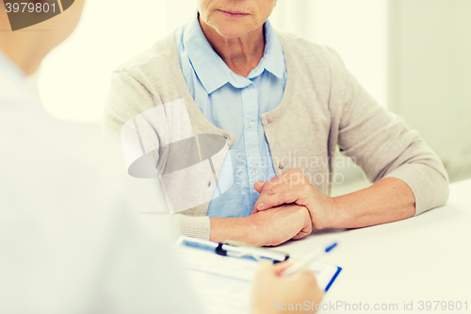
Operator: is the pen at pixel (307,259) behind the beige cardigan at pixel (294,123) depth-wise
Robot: no
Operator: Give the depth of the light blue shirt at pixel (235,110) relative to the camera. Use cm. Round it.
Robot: about 109 cm
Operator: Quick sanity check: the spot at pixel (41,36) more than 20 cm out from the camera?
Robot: yes
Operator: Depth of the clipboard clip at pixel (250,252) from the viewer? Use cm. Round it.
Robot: about 79 cm
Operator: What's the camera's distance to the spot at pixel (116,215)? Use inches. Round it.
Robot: about 20 in
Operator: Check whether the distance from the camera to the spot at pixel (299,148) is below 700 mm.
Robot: no
